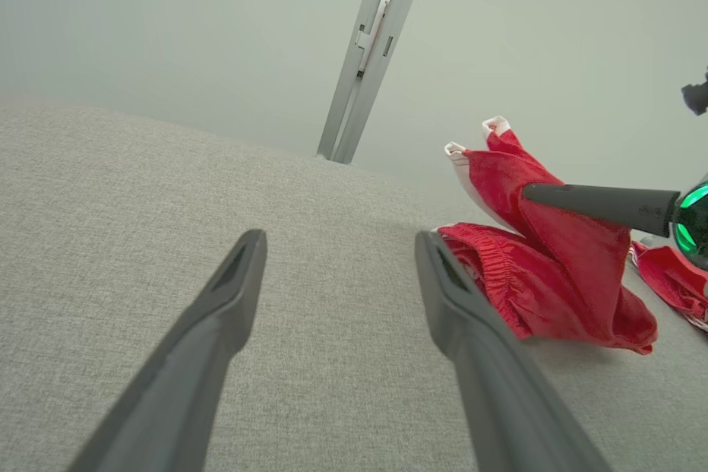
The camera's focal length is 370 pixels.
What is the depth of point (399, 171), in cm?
83.2
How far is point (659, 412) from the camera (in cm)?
26.9
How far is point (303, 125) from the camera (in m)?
0.764
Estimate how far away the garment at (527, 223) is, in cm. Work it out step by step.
True span ≈ 18.1 cm
Edge pixels: (469, 149), (623, 347)
Span in pixels = √((623 - 469)² + (347 - 149)²) = 251 px
Distance = focal length × true span / span in pixels = 370 × 18.1 / 251 = 26.7 cm
